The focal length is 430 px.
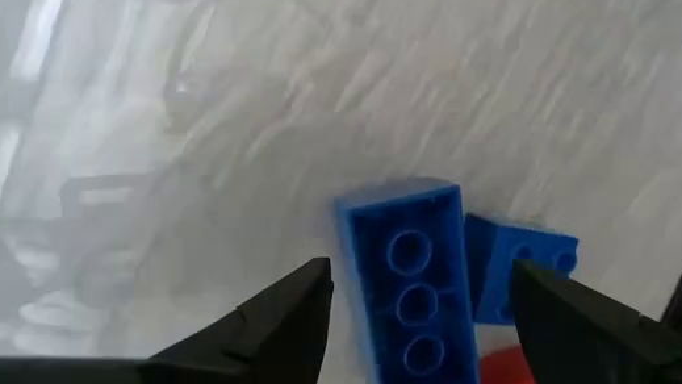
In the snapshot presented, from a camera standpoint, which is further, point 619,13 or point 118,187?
point 619,13

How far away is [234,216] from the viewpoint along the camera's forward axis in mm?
124

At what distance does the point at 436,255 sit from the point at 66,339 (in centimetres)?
10.4

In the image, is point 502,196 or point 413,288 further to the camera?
point 502,196

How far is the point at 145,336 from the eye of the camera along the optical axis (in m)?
0.123

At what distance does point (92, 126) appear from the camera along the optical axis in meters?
0.112

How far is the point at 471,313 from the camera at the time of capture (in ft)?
0.396

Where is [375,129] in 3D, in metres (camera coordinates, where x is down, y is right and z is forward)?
(-0.019, 0.011, 0.129)

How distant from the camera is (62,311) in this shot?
0.117 m

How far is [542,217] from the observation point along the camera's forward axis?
150 millimetres

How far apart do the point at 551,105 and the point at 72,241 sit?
0.152m

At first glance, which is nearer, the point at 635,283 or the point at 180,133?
the point at 180,133

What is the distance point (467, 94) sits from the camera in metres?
0.135

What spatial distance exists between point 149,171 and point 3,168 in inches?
1.27

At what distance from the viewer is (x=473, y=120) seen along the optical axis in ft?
0.449

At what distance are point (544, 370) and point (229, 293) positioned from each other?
87 mm

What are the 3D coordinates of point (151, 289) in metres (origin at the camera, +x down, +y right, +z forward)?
(0.028, -0.053, 0.122)

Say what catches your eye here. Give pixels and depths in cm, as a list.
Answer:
- long blue brick [408,297]: 12.1 cm
